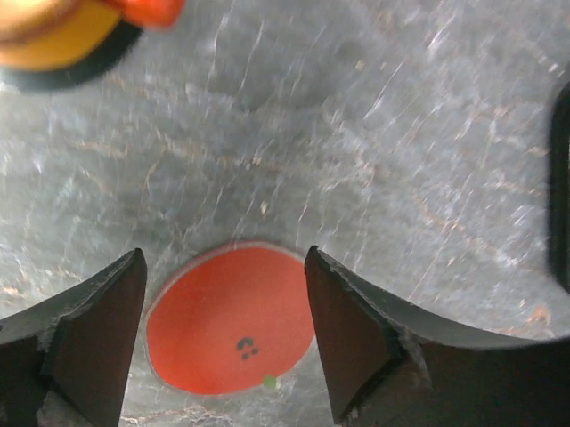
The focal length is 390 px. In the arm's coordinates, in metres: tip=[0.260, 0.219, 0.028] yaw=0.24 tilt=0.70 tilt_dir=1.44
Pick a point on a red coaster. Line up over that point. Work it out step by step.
Red coaster: pixel (230, 322)
Going straight down, the gripper lands at: (212, 242)
Offset right in the image ≈ 0.009 m
Offset up in the image ≈ -0.040 m
Image right, in the arm's axes = (cos(yaw), sin(yaw)) = (cos(0.24), sin(0.24)) = (0.971, 0.238)
Image up, in the arm's axes = (-sin(yaw), cos(yaw)) = (-0.238, 0.971)
Move = offset right × image right + offset up × image up = 0.009 × (0.971, 0.238) + (-0.040) × (-0.238, 0.971) = (0.018, -0.037) m
Target = tip + move = (0.260, 0.219) + (0.018, -0.037) = (0.278, 0.182) m
Length of the move = √(0.018² + (-0.037)²) = 0.041 m
Already lined up (within 0.02 m)? 0.041 ≥ 0.02, so no
